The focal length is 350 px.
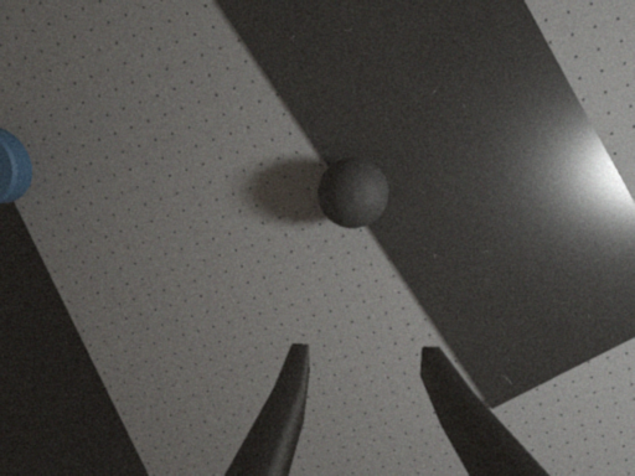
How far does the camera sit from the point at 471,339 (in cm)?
41.7

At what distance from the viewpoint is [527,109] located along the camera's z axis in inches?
14.14

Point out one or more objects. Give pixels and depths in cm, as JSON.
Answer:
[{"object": "ball", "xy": [352, 192], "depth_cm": 31.9}]

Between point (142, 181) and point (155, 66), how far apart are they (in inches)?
5.02

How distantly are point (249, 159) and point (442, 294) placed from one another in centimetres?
27.1

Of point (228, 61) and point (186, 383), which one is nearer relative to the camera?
point (228, 61)

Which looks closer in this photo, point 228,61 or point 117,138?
point 228,61

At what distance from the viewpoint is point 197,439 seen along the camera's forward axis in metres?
0.480

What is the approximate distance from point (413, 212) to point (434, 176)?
1.76 inches

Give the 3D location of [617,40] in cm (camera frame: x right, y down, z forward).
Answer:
(29.4, -19.4, 34.3)

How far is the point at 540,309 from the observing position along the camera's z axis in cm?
40.3

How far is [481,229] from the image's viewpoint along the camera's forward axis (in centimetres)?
38.9

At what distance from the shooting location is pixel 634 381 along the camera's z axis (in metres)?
0.417

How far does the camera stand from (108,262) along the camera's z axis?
433 mm

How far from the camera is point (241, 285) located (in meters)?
0.427

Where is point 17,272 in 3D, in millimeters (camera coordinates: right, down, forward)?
(-1139, 130, 1327)

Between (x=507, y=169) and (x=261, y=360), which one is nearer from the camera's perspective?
(x=507, y=169)

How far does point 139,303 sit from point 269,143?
261 millimetres
